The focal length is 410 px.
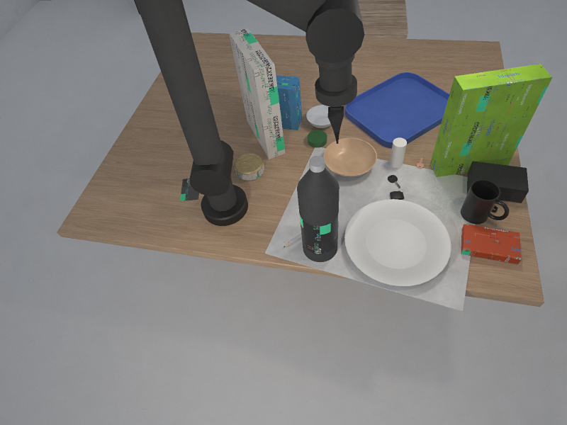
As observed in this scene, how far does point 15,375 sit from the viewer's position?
156.8cm

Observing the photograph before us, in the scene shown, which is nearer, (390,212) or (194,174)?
(194,174)

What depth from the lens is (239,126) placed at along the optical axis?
1.341m

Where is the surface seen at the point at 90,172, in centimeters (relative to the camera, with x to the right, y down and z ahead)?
(-104.7, -21.7, 220.7)

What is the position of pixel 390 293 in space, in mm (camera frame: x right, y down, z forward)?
(427, 325, 1631)

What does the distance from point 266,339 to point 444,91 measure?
1086 mm

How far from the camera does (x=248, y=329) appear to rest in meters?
1.596

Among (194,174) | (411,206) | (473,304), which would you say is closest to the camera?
(194,174)

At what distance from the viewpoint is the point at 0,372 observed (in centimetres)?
158.2

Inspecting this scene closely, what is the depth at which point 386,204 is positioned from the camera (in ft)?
3.515

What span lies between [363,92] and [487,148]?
45.5 cm

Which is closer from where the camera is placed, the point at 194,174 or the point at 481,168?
the point at 194,174

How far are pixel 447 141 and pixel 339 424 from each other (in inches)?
38.64

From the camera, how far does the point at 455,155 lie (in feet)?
3.510

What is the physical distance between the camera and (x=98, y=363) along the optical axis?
156.7cm

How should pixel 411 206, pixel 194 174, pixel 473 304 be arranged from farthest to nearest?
pixel 473 304 > pixel 411 206 > pixel 194 174

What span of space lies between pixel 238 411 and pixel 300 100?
1.075 metres

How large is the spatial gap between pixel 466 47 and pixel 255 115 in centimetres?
87.1

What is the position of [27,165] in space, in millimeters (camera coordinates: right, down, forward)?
(-1436, -265, 2288)

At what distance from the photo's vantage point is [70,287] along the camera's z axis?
178.2 centimetres

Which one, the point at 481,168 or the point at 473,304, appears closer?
the point at 481,168

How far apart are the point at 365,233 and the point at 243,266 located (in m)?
0.844

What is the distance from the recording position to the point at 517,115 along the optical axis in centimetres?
98.2
